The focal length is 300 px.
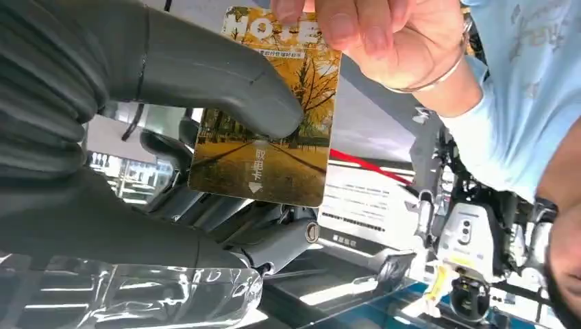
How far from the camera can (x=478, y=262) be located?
157.7 cm

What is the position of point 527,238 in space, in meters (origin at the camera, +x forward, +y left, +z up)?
(1.554, -1.255, -0.380)

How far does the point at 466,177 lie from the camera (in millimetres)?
1815

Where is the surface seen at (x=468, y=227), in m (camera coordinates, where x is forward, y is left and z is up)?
(1.647, -0.993, -0.343)

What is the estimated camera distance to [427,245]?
6.161ft

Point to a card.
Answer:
(289, 168)

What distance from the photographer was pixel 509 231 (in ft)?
5.282

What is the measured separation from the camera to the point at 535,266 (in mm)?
1470

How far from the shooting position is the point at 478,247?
5.216 ft

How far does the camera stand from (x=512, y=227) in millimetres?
1604

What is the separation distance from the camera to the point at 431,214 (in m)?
1.918
